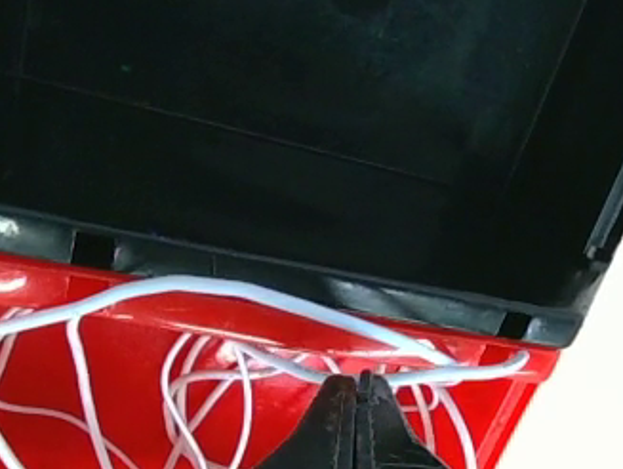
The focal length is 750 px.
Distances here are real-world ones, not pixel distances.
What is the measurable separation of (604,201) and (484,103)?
0.160ft

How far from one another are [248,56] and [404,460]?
0.445ft

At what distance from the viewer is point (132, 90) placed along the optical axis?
202 mm

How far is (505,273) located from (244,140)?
0.080 meters

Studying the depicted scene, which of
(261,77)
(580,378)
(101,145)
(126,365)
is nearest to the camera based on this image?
(101,145)

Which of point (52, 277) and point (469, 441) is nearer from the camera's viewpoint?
point (52, 277)

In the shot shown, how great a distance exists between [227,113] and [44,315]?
0.089m

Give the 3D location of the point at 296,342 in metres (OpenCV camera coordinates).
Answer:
(-0.003, 0.022, 0.150)

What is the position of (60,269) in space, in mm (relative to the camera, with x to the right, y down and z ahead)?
(-45, 6, 135)

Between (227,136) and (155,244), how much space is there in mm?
77

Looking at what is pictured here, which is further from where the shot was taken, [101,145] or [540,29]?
[540,29]

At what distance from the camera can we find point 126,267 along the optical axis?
13.8cm

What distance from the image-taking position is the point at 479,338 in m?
0.159

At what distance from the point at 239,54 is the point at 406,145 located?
0.182ft

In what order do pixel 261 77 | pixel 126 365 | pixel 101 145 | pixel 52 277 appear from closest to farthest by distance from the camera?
pixel 52 277 < pixel 101 145 < pixel 261 77 < pixel 126 365

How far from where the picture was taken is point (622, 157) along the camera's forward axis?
19.1 centimetres

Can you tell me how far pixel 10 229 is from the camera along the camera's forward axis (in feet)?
0.430

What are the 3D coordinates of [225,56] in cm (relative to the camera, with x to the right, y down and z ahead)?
(-2.2, -4.7, 20.2)

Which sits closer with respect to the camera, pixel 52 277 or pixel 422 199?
pixel 52 277

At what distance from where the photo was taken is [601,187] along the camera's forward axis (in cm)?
19.5

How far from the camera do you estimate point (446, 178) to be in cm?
23.0

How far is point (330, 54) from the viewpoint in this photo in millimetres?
207

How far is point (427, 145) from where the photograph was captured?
22.3 cm
